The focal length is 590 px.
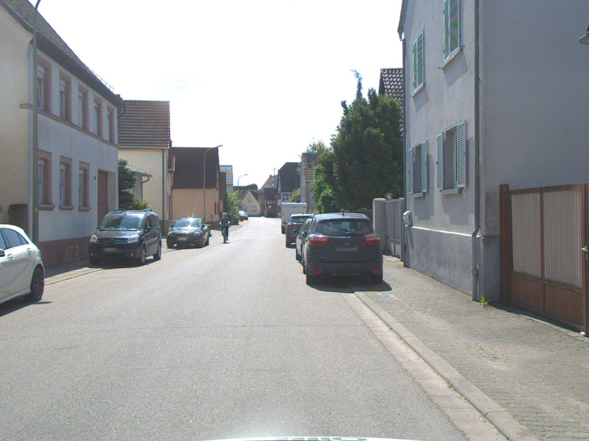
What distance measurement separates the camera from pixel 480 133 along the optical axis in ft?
34.2

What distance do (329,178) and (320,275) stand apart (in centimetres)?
1450

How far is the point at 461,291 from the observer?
37.8 ft

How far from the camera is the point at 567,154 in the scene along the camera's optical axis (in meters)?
10.2

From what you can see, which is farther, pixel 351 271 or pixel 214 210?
pixel 214 210

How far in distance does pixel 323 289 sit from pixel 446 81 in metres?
5.04

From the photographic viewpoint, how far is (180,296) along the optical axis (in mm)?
11302

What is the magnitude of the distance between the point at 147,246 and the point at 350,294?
10311 millimetres

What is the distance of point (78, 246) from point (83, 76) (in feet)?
19.4

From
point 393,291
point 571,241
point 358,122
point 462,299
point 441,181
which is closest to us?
point 571,241

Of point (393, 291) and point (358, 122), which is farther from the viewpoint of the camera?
point (358, 122)

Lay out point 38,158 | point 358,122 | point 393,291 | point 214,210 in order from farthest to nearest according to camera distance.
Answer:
point 214,210, point 358,122, point 38,158, point 393,291

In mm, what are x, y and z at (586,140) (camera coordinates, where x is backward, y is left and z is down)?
(-10189, -4990, -1305)

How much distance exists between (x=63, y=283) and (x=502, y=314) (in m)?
10.3

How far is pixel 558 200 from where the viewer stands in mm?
8332

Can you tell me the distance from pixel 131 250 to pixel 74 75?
675cm

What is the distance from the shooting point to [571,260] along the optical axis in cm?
803

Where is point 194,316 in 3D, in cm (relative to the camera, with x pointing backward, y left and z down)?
(-891, 150, 138)

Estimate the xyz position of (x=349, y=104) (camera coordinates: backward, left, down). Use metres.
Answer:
(-29.32, -2.73, -5.48)

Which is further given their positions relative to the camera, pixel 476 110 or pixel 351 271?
pixel 351 271

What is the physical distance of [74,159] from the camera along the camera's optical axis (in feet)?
69.5

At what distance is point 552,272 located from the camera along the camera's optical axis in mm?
8562

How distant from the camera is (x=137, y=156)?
152 feet
